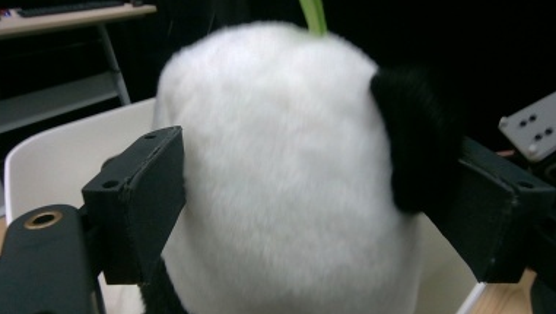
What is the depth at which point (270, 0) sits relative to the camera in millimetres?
1168

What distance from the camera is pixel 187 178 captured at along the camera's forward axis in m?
0.101

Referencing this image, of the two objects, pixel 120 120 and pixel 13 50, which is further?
pixel 13 50

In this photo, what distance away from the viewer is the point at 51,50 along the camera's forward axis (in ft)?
5.453

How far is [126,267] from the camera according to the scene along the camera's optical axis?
7.4 cm

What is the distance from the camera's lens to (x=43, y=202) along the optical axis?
0.221m

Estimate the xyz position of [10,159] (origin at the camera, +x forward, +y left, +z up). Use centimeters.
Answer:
(20.1, 16.9, -0.2)

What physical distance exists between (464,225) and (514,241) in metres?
0.012

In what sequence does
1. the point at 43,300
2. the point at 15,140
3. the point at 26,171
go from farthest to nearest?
the point at 15,140 → the point at 26,171 → the point at 43,300

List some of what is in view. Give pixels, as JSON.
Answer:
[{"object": "panda", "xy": [286, 186]}]

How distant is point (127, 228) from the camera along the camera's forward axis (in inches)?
2.77

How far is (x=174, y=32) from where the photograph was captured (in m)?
2.058

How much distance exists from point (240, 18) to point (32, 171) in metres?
1.186

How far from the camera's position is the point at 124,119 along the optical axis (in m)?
0.258

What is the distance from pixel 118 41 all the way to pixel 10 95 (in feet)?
2.023

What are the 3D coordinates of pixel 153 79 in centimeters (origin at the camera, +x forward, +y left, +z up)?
(209.8, 81.8, 51.1)

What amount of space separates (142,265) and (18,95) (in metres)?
2.047

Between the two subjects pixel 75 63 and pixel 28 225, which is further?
pixel 75 63
